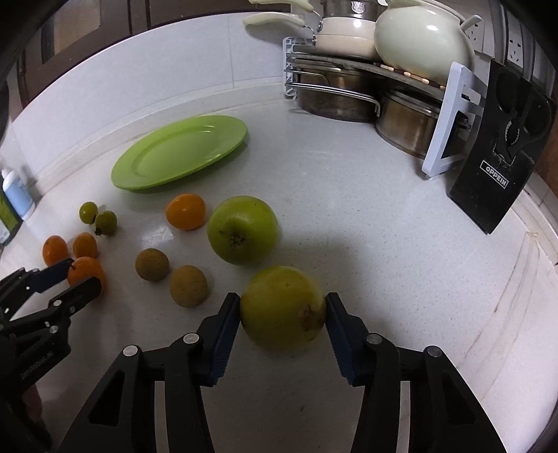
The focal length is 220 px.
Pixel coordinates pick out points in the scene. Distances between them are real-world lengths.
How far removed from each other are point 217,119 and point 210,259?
283 millimetres

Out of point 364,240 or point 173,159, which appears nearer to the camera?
point 364,240

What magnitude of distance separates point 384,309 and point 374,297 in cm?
1.2

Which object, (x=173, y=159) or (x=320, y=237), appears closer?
(x=320, y=237)

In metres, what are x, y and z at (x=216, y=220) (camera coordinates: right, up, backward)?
(-0.043, 0.012, -0.138)

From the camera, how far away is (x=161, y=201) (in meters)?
0.215

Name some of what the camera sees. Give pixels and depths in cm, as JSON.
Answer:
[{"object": "green apple", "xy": [242, 230], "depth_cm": 13.3}, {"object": "yellow-green fruit", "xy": [283, 308], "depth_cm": 9.6}]

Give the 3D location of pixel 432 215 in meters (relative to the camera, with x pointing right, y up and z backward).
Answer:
(0.170, 0.026, -0.197)

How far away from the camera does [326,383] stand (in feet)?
0.352

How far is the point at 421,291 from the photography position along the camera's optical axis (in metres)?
0.143

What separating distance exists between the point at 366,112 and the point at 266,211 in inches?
13.73

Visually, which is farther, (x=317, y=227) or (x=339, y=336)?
(x=317, y=227)

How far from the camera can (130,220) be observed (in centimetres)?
19.7

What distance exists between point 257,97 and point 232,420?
0.567m

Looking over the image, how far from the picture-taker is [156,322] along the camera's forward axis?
0.427 feet

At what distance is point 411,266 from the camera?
15.8cm

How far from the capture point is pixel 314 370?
0.113m

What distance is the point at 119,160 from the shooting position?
10.25 inches
